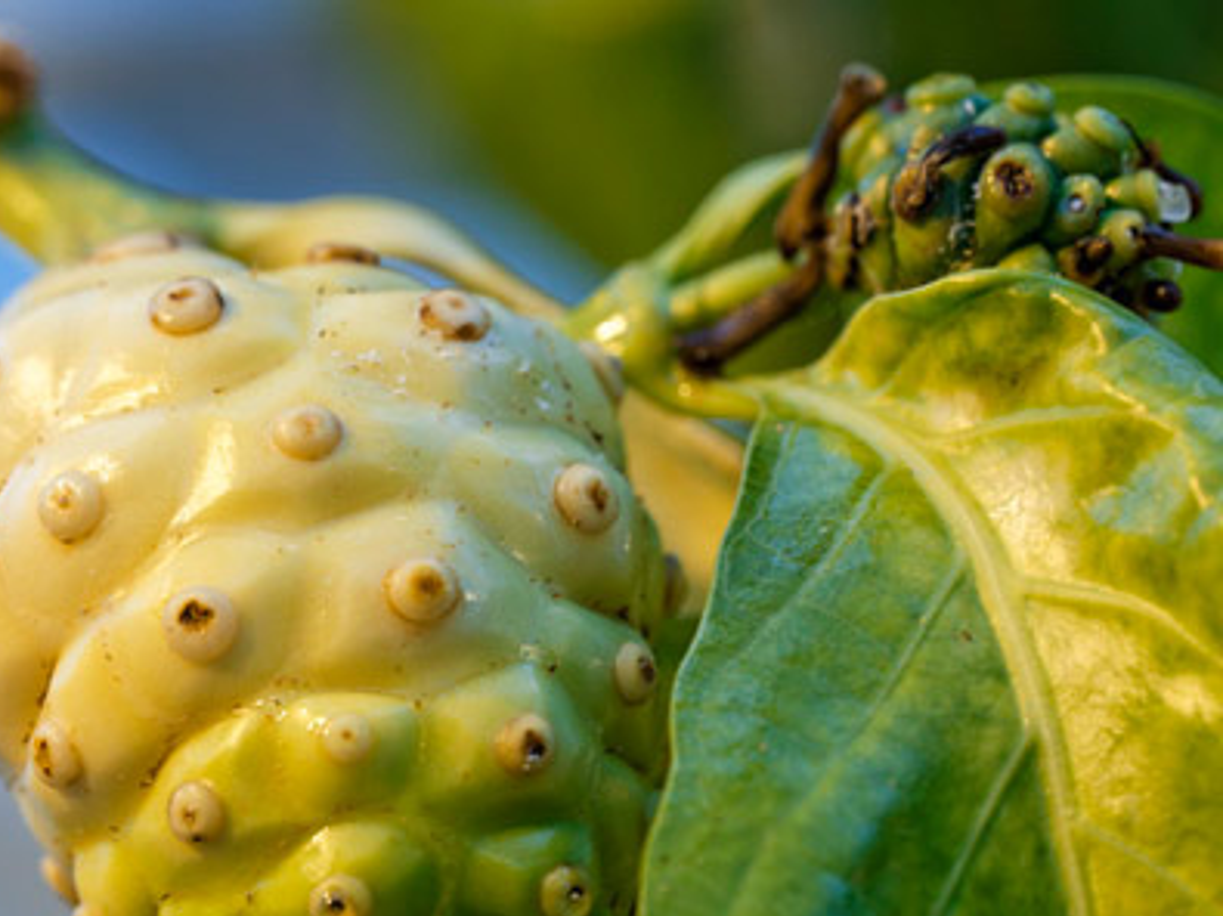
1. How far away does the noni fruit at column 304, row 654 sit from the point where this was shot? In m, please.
0.257 m
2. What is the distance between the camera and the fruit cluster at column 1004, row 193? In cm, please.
27.5 cm
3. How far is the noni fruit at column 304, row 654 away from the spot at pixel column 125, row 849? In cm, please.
2.1 cm
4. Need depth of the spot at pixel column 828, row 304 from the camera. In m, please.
0.302 m
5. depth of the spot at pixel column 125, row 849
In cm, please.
26.2 cm
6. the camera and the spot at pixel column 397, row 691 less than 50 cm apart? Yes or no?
Yes
